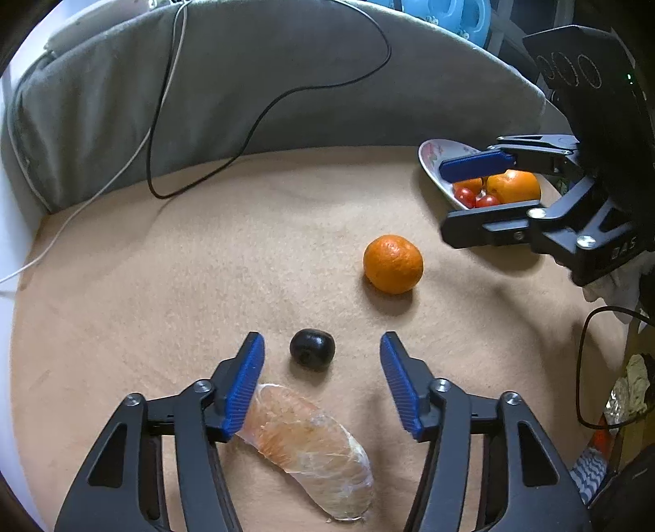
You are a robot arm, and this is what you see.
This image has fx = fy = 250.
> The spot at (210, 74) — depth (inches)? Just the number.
6.5
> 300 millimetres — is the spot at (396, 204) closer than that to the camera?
yes
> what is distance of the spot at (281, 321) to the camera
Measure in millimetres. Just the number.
150
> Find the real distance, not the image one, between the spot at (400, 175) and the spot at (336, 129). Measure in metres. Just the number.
0.093
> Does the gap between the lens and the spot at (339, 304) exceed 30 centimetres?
no
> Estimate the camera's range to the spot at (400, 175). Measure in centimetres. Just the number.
26.2
